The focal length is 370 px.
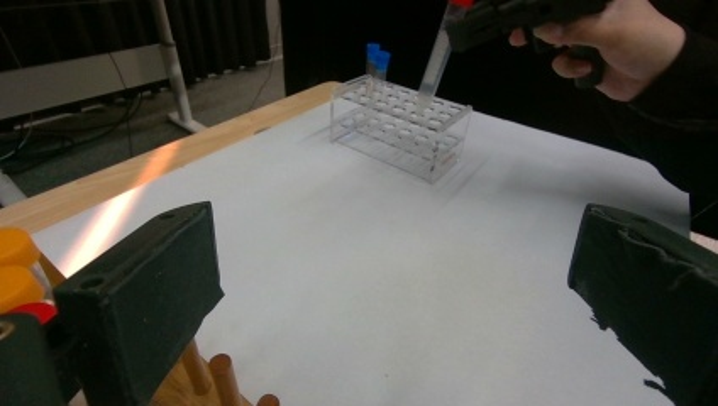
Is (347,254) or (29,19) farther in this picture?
(29,19)

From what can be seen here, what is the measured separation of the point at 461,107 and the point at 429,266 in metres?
0.216

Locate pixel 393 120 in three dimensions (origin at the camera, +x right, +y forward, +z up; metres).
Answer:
(0.040, 0.426, 0.096)

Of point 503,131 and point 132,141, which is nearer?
point 503,131

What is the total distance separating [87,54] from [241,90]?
0.779 metres

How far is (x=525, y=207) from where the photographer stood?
1.325 feet

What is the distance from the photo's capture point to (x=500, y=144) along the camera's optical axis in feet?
1.702

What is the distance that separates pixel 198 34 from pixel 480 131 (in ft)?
7.105

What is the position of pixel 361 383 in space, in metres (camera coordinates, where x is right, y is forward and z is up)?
(0.002, 0.240, -0.117)

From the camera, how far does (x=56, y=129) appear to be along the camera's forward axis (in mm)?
1744

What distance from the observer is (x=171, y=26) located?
6.641 feet

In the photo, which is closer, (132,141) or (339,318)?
(339,318)

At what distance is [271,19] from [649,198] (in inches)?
106.86

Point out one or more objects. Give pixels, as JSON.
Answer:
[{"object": "clear plastic rack", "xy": [398, 122]}]

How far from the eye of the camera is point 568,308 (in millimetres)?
297

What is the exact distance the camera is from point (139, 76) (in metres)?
1.600

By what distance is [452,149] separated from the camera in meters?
0.442

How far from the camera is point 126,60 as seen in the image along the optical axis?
152.2 cm
